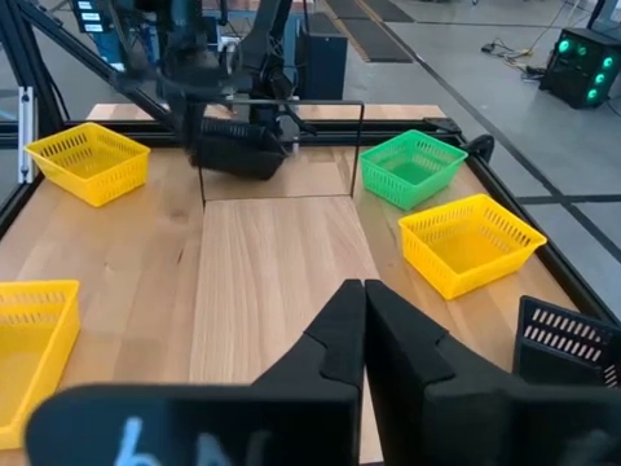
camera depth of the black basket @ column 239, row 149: 680 mm
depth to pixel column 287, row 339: 402 mm
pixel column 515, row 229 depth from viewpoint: 552 mm
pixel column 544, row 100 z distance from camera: 3430 mm
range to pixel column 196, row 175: 694 mm
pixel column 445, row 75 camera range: 3745 mm
